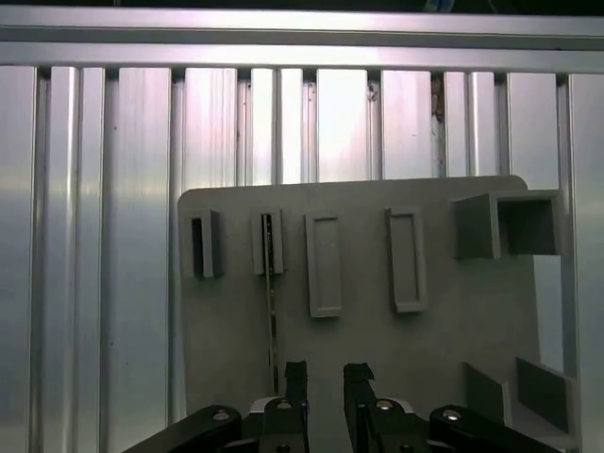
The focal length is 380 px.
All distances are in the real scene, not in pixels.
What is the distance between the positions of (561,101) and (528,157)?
0.04 metres

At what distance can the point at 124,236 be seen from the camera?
220mm

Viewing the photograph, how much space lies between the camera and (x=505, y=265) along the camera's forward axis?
0.22 m

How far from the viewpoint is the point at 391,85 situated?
0.23 metres

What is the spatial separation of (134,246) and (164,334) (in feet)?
0.18

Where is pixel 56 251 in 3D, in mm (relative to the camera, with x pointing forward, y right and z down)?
(218, -144, 11)

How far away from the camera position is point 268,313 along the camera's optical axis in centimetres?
21.0

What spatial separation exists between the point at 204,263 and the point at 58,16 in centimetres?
17.6

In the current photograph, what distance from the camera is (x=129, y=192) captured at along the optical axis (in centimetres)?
22.2

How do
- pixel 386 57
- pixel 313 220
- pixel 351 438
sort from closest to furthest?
pixel 351 438
pixel 313 220
pixel 386 57

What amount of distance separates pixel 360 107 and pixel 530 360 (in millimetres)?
176

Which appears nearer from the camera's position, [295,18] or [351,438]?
[351,438]

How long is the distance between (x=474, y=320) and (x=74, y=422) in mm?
239

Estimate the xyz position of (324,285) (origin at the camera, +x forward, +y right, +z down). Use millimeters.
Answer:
(205, 13, 29)

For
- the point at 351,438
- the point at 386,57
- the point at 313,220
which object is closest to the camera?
the point at 351,438

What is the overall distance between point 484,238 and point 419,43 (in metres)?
0.13

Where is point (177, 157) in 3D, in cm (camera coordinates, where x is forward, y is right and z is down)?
(22.4, -7.4, -4.5)

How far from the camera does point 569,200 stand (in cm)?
23.1

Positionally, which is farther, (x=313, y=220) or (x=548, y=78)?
(x=548, y=78)

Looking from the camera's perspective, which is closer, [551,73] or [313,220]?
[313,220]

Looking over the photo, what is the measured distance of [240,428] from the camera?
105mm

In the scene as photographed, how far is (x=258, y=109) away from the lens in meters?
0.23

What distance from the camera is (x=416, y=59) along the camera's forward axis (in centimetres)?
22.9
